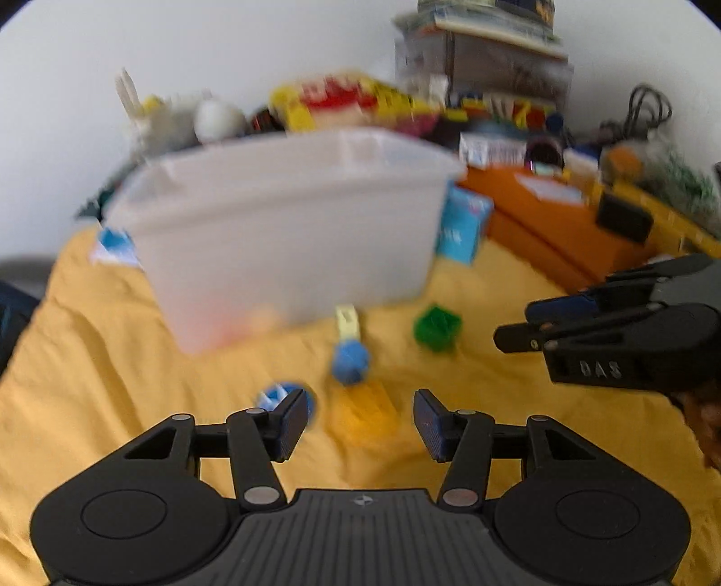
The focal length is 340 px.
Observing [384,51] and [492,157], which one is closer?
[492,157]

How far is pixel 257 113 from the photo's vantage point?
0.537m

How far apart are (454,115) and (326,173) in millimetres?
413

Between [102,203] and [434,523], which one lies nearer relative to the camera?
[434,523]

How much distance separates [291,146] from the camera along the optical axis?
12.95 inches

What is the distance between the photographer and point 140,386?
0.228 metres

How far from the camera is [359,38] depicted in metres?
0.534

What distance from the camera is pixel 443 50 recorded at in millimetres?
397

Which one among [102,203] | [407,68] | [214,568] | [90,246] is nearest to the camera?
[214,568]

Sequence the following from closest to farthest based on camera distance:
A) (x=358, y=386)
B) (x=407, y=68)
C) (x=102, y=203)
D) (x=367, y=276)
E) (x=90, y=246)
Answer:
(x=358, y=386) → (x=367, y=276) → (x=90, y=246) → (x=102, y=203) → (x=407, y=68)

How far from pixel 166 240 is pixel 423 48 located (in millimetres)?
563

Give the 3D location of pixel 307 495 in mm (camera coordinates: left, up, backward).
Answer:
(11, -35, -61)

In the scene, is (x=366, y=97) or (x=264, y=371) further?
(x=366, y=97)

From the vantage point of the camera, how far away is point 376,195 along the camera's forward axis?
9.22 inches

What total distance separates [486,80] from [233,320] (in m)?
0.585

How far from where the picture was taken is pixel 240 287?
0.240 meters

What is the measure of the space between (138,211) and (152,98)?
1.442 ft

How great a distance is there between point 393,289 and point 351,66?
593 mm

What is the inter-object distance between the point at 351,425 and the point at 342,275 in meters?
0.124

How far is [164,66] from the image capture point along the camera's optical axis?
1.443ft

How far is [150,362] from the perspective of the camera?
248 millimetres

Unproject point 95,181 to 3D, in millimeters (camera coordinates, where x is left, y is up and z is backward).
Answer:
(589, 313, -527)

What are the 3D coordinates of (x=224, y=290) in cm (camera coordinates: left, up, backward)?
(10.1, 2.3, -23.6)
